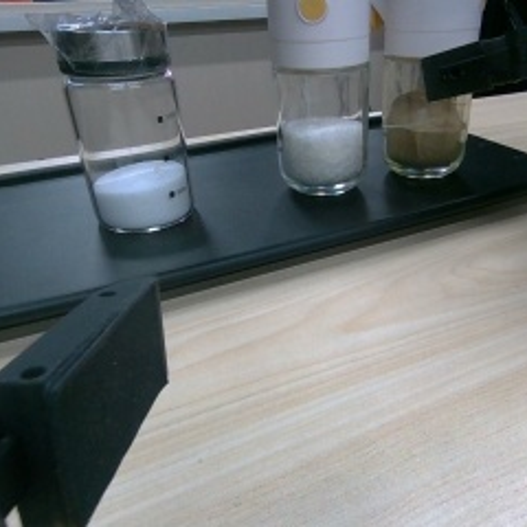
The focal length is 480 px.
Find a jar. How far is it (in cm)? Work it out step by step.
Location: (113, 55)
Opposite edges: (78, 134), (178, 116)
Size in the image = sqrt((178 - 78)**2 + (134 - 116)**2) = 102 px
Real size ~ 5.1 cm
Depth = focal length * real size / size in the image = 480 * 5.1 / 102 = 24.0 cm
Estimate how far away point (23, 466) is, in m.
0.063
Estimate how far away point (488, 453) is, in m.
0.153
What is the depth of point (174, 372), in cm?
18.9
